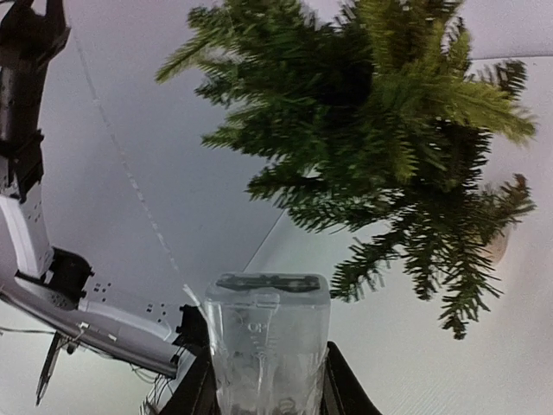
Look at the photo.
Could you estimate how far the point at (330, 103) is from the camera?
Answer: 16.7 cm.
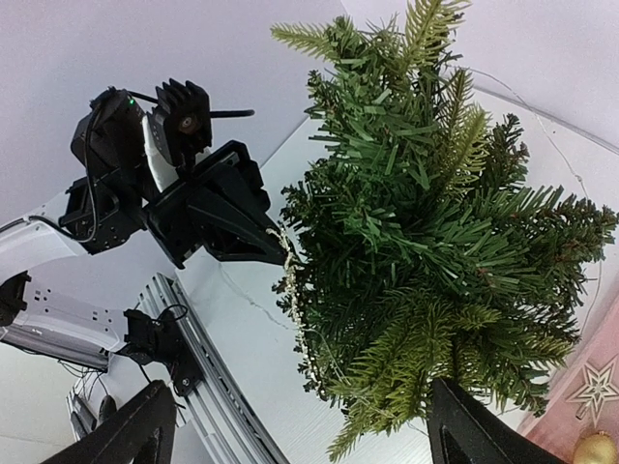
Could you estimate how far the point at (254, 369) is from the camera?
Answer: 52.9 cm.
